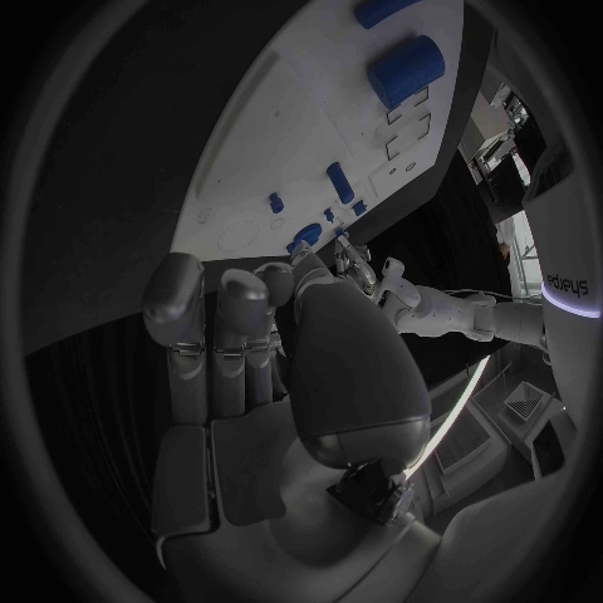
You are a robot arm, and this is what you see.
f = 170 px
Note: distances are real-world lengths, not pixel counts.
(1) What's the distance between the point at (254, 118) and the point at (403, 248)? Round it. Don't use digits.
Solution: one hundred sixty-three centimetres
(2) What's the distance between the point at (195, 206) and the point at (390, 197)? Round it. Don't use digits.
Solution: forty-three centimetres
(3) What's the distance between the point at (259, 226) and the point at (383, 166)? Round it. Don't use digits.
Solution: twenty-one centimetres
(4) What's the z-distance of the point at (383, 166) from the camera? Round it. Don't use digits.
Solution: twenty-one centimetres
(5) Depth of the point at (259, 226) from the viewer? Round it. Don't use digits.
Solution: twenty-three centimetres
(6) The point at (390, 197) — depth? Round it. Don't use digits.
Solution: thirty-seven centimetres
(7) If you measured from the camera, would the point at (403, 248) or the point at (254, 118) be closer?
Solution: the point at (254, 118)
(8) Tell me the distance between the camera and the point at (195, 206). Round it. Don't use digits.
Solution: fourteen centimetres
